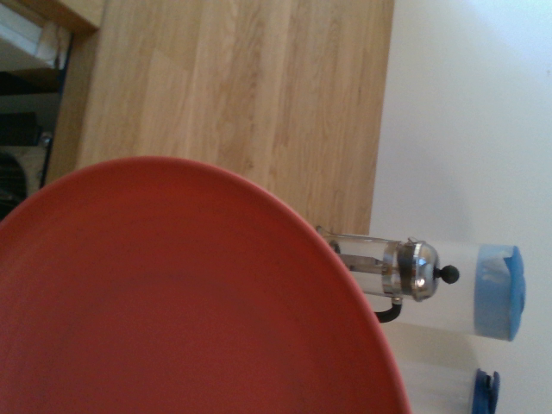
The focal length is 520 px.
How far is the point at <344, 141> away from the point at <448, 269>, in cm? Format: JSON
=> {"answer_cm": 26.0}
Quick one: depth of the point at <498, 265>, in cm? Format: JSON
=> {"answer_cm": 68.4}
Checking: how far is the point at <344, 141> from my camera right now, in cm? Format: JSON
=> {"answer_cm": 81.1}
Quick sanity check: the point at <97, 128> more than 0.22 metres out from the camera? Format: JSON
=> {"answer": true}
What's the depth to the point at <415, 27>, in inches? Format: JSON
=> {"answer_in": 40.3}
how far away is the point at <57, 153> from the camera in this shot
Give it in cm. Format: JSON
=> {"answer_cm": 35.0}
